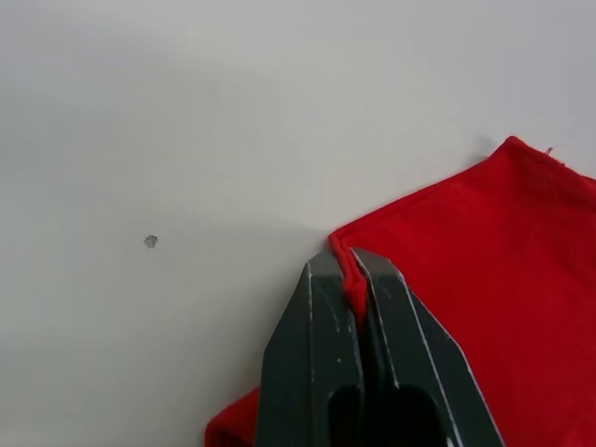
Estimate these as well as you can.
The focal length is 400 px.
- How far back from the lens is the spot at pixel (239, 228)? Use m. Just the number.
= 0.101
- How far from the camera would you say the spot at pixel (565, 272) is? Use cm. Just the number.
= 10.8
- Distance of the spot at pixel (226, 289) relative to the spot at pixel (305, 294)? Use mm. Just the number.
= 32
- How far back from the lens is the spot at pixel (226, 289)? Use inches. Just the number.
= 3.7
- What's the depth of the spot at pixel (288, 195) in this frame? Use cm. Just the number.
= 10.6
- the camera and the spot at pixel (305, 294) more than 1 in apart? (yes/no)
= yes
